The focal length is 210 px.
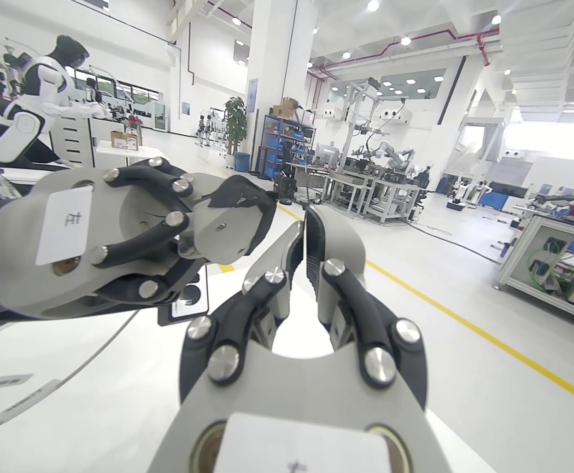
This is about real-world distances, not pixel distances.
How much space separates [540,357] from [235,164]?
20.450 feet

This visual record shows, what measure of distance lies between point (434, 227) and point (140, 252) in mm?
5401

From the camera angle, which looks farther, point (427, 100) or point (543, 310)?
point (427, 100)

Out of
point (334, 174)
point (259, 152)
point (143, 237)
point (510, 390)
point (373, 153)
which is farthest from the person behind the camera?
point (259, 152)

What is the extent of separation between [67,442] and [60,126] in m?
3.625

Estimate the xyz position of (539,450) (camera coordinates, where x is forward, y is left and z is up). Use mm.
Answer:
(954, -1214, -1025)

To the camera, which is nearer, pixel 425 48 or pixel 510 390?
pixel 510 390

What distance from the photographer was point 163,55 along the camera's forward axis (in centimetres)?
624.0

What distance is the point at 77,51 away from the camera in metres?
1.819

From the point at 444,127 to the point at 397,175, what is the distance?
4852 millimetres

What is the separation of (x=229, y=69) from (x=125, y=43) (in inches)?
110.81

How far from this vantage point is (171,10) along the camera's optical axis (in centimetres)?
597.7

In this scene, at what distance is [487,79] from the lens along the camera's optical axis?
5922 mm

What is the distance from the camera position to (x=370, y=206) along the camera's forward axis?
4.057 m

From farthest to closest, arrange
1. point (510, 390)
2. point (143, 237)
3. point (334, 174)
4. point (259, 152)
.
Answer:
point (259, 152), point (334, 174), point (510, 390), point (143, 237)

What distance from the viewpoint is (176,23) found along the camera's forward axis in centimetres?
597.7

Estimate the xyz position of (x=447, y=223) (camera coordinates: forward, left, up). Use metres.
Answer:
(4.785, -4.029, 0.335)

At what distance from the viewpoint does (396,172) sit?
3.740m

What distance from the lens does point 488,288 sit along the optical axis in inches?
91.53

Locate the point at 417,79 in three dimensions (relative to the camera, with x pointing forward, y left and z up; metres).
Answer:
(6.474, -4.679, 5.631)

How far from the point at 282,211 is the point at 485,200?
7855 mm

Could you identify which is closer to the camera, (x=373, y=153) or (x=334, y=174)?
(x=373, y=153)

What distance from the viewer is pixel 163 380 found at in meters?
0.391
